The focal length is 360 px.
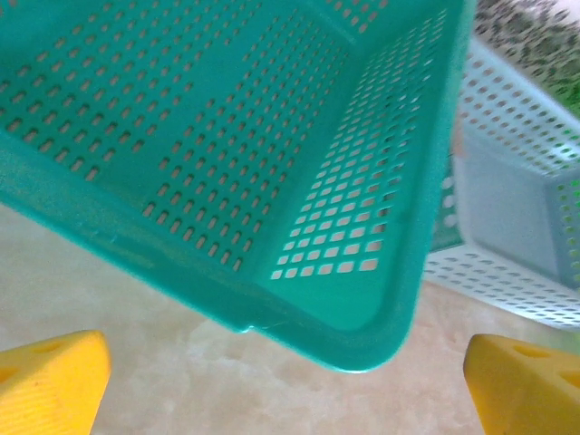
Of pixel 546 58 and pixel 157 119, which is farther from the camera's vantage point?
pixel 546 58

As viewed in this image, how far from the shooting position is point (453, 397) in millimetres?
280

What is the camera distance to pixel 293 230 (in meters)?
0.235

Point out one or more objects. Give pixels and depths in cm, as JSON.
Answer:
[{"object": "teal basket", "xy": [227, 136], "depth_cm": 24.8}]

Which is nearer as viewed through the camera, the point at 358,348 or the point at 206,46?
the point at 358,348

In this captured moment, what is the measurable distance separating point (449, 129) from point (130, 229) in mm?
177

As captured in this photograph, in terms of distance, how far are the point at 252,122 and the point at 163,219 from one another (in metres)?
0.100

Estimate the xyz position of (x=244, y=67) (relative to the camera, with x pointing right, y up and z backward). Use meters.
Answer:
(-0.031, 0.118, -0.275)

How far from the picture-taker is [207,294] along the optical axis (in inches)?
4.18

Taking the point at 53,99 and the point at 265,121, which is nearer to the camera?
the point at 53,99

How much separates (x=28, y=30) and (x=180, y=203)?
0.129 metres

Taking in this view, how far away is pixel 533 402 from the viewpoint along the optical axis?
70 mm

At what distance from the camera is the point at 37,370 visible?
7.0cm

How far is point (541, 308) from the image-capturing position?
311 millimetres

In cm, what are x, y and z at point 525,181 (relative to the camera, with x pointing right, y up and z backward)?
(30.1, 4.8, -44.1)

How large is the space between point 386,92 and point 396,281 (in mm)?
176

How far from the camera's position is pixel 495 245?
1.206 feet

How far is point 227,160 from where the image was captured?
24.2 centimetres
